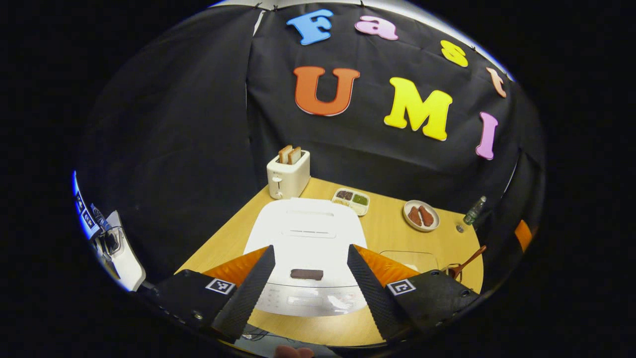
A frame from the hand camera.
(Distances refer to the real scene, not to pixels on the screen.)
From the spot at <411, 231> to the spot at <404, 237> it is 0.05 m.
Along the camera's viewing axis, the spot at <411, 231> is 0.49 m out.
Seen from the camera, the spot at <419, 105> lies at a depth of 0.53 m.
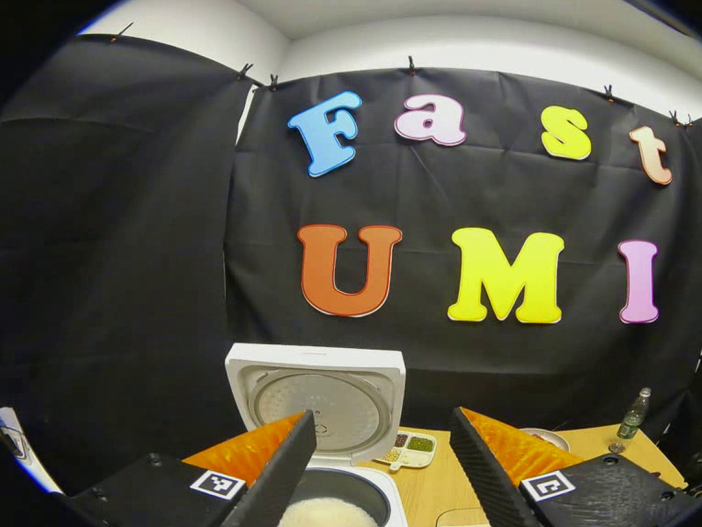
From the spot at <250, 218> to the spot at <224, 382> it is 0.61 m.
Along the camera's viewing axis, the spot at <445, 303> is 0.76 m out.
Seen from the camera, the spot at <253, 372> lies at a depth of 0.32 m.
